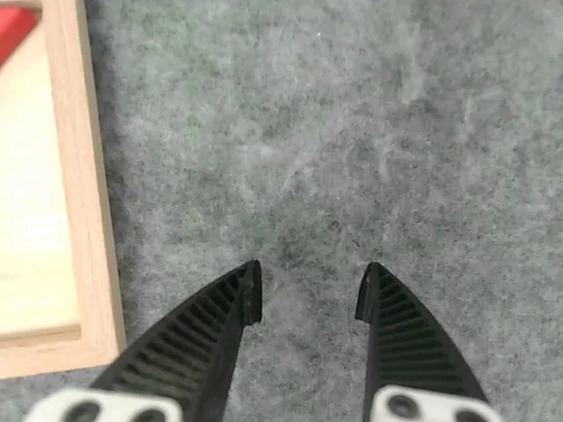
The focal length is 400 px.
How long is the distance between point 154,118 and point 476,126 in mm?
113

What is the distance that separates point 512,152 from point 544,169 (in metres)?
0.015

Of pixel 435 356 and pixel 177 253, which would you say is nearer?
pixel 435 356

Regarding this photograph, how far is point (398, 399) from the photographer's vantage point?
0.076 meters

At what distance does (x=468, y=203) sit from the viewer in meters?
0.147

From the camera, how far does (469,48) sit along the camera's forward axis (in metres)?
0.141

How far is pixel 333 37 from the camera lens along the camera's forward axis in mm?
136

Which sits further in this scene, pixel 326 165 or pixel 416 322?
pixel 326 165

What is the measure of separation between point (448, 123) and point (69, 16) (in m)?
0.128

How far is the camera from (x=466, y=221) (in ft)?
0.483

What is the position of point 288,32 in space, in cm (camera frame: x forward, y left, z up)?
(13.4, -0.4, 5.9)

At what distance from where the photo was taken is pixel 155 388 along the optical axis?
0.256 ft

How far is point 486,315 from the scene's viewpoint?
15.0cm

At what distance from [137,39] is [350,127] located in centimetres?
7.6

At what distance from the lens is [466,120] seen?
0.144m

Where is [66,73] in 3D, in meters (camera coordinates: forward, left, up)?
(0.120, 0.063, 0.040)

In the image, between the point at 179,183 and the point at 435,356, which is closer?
the point at 435,356

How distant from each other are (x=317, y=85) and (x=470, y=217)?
7.4 cm

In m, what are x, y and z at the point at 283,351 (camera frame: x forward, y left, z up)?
(0.141, -0.002, -0.051)

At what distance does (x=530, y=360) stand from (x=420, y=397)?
0.108 metres

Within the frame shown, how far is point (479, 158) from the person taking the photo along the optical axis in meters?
0.146
